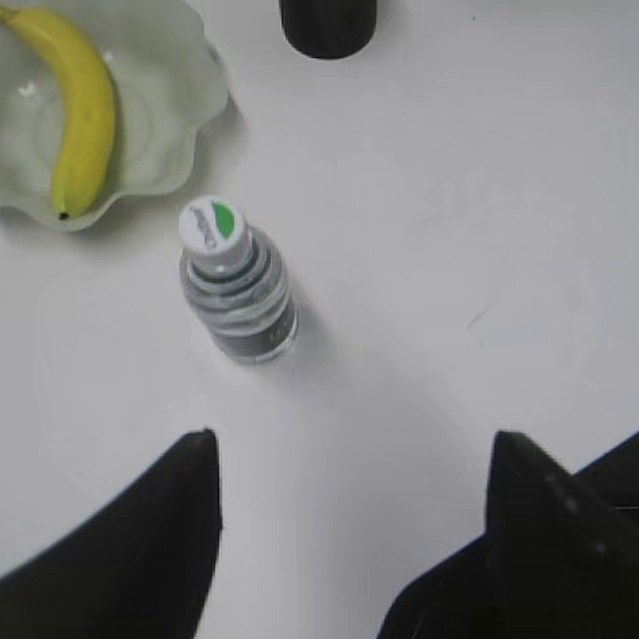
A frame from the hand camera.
the bottle at x=233, y=270 left or right of hand: Left
forward TCP travel left to the bottle at x=233, y=270: 21.1 cm
